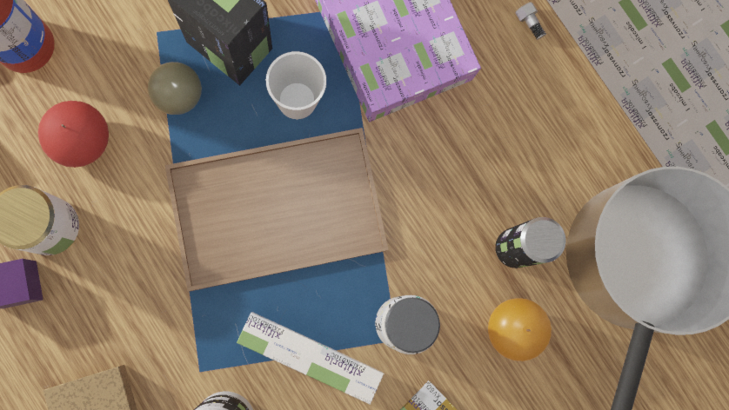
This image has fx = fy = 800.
<question>What's the camera's distance to the box at (223, 23)?</question>
<answer>89.5 cm</answer>
<question>I'd like the distance from the camera to the bolt at (531, 19).</question>
<answer>107.5 cm</answer>
<question>Could you work out the distance between the cube at (10, 284) and the box at (223, 23)?</question>
<answer>40.2 cm</answer>
<question>Work out how far the cup at (296, 83) is from the camera's viewpoint.</question>
<answer>105.7 cm</answer>
<question>What distance is the cube at (10, 284) from the camera at?</question>
<answer>95.3 cm</answer>
